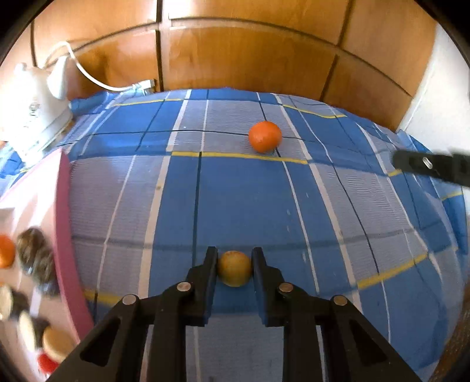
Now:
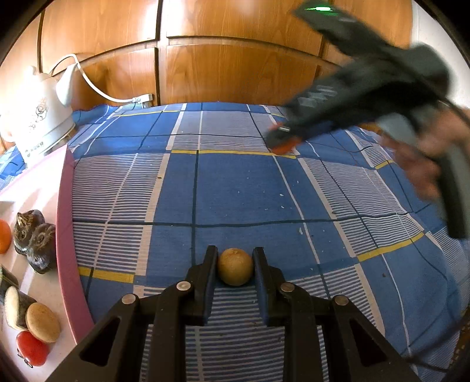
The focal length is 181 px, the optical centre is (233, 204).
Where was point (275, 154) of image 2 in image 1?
[285, 158]
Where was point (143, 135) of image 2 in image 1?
[143, 130]
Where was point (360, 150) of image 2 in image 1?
[375, 153]
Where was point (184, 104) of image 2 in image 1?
[189, 91]
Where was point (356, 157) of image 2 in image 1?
[370, 162]
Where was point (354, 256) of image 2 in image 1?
[354, 282]
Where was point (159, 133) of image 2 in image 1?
[160, 128]
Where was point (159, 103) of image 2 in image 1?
[161, 89]
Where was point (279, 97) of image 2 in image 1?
[293, 83]
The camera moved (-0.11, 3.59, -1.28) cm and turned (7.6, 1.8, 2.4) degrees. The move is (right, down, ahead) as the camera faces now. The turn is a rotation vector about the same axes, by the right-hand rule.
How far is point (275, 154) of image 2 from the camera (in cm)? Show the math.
Match in image 1: (285, 158)
Lens distortion: small
Without the rotation = (285, 158) rotated by (-7.6, -1.8, -2.4) degrees = (276, 181)
Disparity in y = 181 - 154 = 27 px
Pixels from centre = 181 - 204 = -23 px
Depth = (focal length · move down - pixels from centre · move ahead) / disparity = (181 · 3.59 - (-23) · (-1.28)) / 27 = (649.79 - 29.44) / 27 = 620.35 / 27 = 23.0 cm
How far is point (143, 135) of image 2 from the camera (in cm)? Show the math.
Match in image 1: (143, 130)
Lens distortion: too large to triangulate
Depth by eye ≈ 22.7 cm
